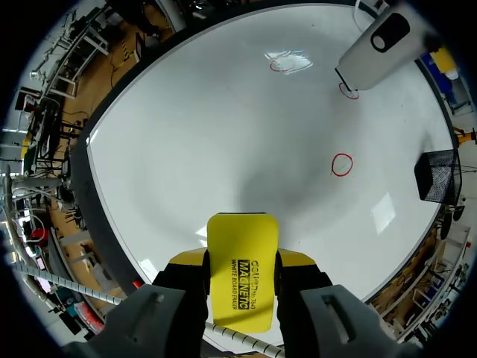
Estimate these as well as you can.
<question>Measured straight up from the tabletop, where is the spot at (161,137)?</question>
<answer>0cm</answer>
